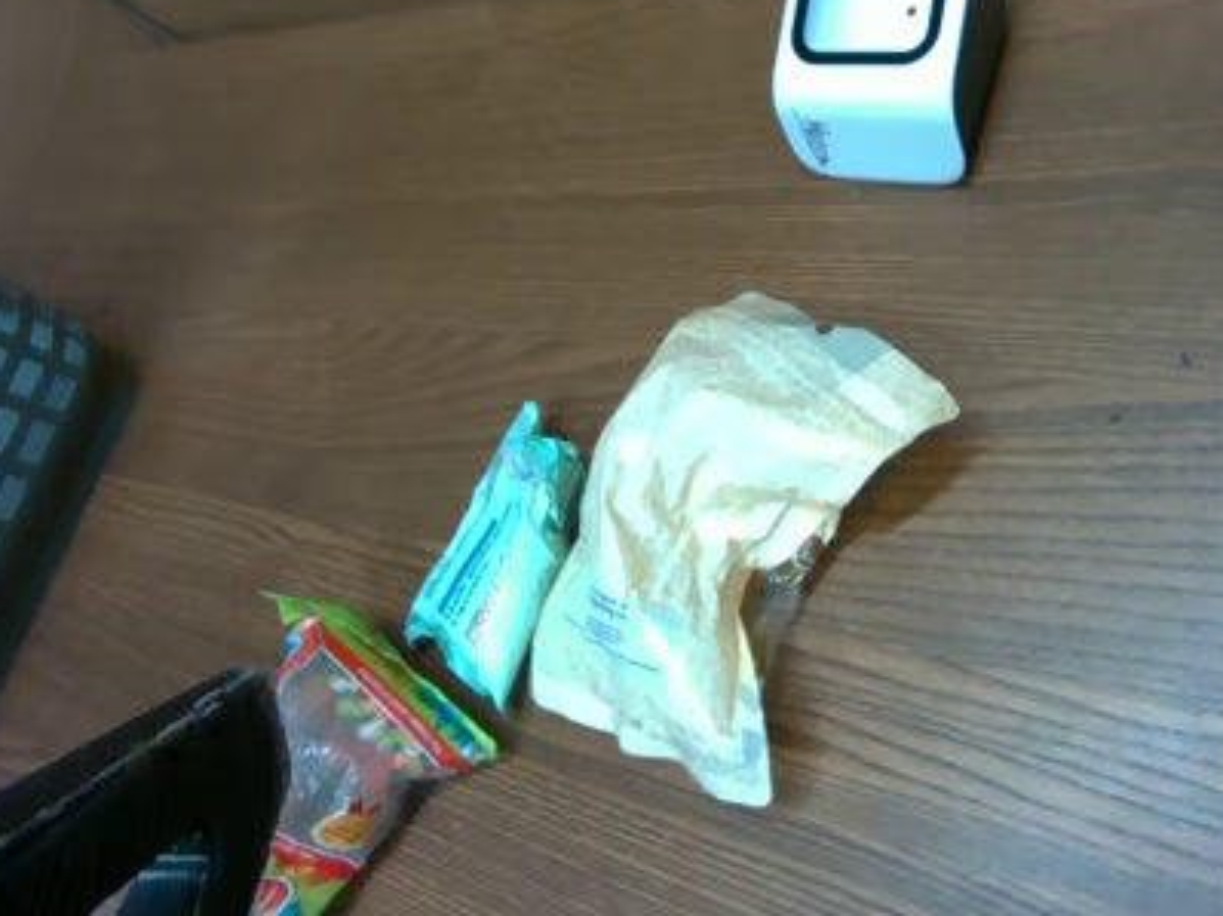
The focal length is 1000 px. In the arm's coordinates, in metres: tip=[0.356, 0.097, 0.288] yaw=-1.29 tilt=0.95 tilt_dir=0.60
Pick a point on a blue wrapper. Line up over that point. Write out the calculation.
Blue wrapper: at (476, 608)
Spot straight below the gripper: (1101, 809)
Error right in the image ≈ -0.257 m
Error up in the image ≈ 0.083 m
Image right, in the arm's axes = (cos(yaw), sin(yaw)) = (cos(-1.29), sin(-1.29)) = (0.277, -0.961)
Image up, in the arm's axes = (-sin(yaw), cos(yaw)) = (0.961, 0.277)
Move = error right × image right + error up × image up = -0.257 × (0.277, -0.961) + 0.083 × (0.961, 0.277) = (0.009, 0.270) m
Goal = tip + move = (0.356, 0.097) + (0.009, 0.270) = (0.365, 0.367) m
Distance to move = √(0.009² + 0.270²) = 0.270 m
Lined up already (within 0.02 m)? 0.270 ≥ 0.02, so no
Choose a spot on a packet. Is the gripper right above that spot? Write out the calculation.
Packet: at (777, 399)
Spot straight below the gripper: (1101, 809)
Error right in the image ≈ -0.101 m
Error up in the image ≈ 0.149 m
Image right, in the arm's axes = (cos(yaw), sin(yaw)) = (cos(-1.29), sin(-1.29)) = (0.277, -0.961)
Image up, in the arm's axes = (-sin(yaw), cos(yaw)) = (0.961, 0.277)
Move = error right × image right + error up × image up = -0.101 × (0.277, -0.961) + 0.149 × (0.961, 0.277) = (0.115, 0.138) m
Goal = tip + move = (0.356, 0.097) + (0.115, 0.138) = (0.471, 0.235) m
Distance to move = √(0.115² + 0.138²) = 0.180 m
Lined up (within 0.02 m)? 0.180 ≥ 0.02, so no
